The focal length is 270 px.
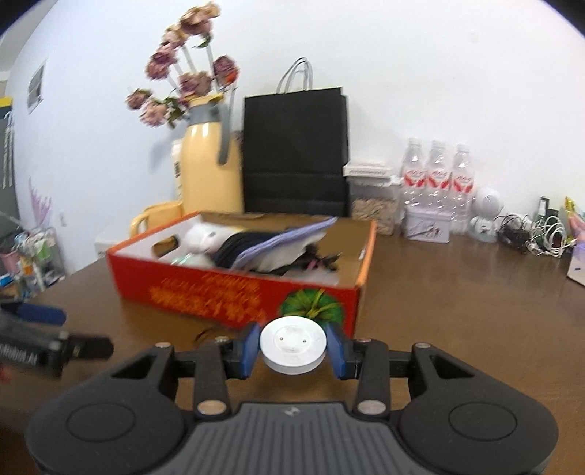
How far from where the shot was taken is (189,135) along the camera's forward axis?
1.636 feet

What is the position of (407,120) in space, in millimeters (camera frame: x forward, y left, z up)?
(567, -284, 357)

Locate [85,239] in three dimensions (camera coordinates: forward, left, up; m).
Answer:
(1.157, 1.134, 0.129)

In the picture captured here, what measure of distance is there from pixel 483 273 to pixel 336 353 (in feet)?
1.368

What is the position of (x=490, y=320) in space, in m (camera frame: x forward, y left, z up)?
(0.264, -0.241, -0.070)

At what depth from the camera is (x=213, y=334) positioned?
0.859ft

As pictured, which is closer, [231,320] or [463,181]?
[231,320]

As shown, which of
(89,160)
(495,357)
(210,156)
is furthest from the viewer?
(89,160)

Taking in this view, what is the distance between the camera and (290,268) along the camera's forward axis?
296mm

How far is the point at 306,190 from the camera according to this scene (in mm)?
603

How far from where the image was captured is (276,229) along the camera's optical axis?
0.459 metres

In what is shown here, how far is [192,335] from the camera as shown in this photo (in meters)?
0.261

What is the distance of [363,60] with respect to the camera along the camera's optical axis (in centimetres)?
53.4

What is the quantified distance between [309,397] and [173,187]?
34.19 inches

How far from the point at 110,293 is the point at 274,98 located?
537mm

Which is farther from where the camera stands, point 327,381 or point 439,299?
point 439,299

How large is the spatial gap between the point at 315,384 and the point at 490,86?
0.776 meters

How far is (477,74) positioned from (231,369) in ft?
2.631

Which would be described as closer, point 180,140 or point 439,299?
point 439,299

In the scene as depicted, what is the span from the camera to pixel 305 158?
0.579m

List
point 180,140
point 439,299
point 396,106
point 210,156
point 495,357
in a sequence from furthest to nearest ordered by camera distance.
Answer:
point 180,140
point 396,106
point 210,156
point 439,299
point 495,357

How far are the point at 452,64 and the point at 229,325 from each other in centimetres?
76.2

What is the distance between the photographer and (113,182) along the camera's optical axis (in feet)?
3.089
